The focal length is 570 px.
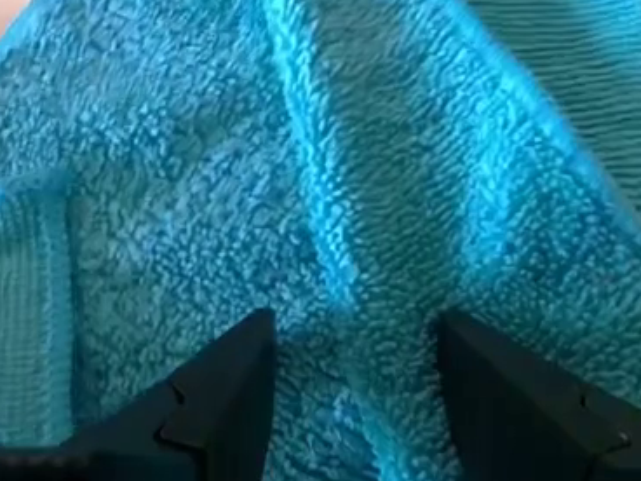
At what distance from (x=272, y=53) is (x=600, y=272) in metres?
0.080

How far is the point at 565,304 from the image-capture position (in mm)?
101

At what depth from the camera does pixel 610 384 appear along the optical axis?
97mm

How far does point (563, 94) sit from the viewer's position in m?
0.115

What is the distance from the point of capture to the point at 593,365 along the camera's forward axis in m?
0.098

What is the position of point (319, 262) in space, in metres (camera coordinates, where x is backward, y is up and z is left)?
(-0.110, -0.004, 0.000)

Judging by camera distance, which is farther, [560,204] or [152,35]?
[152,35]

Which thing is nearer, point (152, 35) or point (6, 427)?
point (6, 427)

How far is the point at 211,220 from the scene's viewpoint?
0.114 metres

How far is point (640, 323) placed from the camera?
0.097 metres

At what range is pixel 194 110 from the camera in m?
0.121

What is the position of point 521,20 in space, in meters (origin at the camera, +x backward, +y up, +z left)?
(-0.123, 0.048, -0.044)

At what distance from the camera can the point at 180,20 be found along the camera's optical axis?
129mm

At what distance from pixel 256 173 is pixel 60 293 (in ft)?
0.152

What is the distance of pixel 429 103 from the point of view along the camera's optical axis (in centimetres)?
11.5

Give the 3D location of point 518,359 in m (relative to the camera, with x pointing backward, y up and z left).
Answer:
(-0.083, -0.018, -0.029)

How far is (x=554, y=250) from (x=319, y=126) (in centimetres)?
5.0

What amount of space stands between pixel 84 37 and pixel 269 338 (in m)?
0.086

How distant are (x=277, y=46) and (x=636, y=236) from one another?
0.080 meters

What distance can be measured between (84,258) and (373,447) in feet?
0.224
